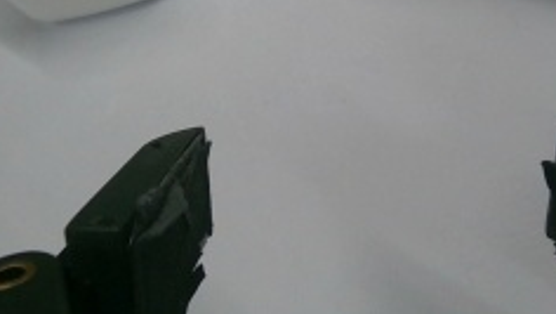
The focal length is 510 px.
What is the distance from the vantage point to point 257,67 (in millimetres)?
242

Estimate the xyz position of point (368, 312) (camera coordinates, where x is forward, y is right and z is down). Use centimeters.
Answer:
(17.6, 3.2, 5.3)

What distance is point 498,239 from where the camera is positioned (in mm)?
169

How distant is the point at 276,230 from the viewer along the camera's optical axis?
0.203 meters

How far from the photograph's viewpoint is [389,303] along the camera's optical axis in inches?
6.88

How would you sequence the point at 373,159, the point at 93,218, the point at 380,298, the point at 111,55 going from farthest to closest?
the point at 111,55 → the point at 373,159 → the point at 380,298 → the point at 93,218

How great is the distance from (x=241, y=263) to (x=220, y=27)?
12.4 cm

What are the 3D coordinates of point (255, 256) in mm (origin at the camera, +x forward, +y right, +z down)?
(201, -8, 38)

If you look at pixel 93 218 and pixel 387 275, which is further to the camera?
pixel 387 275

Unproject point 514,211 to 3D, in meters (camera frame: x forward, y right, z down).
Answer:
(0.171, 0.082, 0.019)

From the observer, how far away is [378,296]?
0.582 feet

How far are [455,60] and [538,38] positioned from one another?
3.3 cm

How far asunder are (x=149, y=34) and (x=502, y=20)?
179mm

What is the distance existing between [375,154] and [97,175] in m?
0.131

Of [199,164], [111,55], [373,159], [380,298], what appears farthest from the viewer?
[111,55]

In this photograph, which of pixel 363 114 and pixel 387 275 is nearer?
pixel 387 275

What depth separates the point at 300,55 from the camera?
0.773 feet

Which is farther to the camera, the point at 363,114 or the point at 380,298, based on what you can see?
the point at 363,114

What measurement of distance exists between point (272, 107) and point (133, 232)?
0.531ft

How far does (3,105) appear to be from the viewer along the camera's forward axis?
297 mm

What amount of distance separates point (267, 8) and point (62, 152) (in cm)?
12.3

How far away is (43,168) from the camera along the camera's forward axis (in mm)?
264

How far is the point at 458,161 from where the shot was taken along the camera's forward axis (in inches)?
7.32
